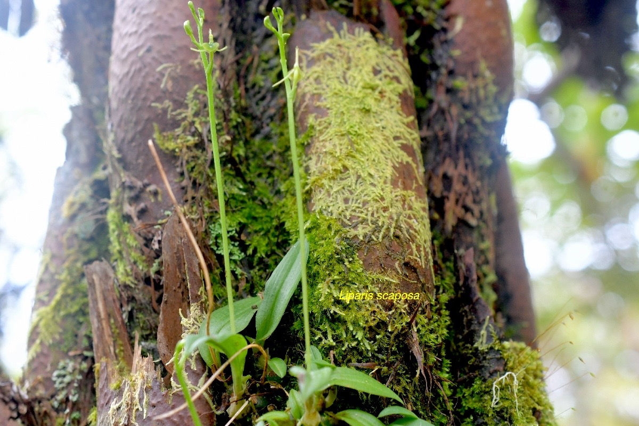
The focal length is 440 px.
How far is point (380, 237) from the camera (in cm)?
23.9
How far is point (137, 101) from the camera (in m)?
0.29
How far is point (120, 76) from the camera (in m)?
0.30
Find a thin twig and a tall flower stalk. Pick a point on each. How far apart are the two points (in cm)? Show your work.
Thin twig: at (186, 229), depth ≈ 19.1 cm
Tall flower stalk: at (292, 140), depth ≈ 18.2 cm
Difference in the image plane ≈ 5.9 cm
Depth difference = 19.1 - 18.2 = 0.9 cm
Straight-line distance = sqrt(difference in the image plane^2 + depth difference^2) = sqrt(5.9^2 + 0.9^2) = 6.0 cm
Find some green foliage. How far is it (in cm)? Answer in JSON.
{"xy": [279, 292], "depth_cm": 22.2}
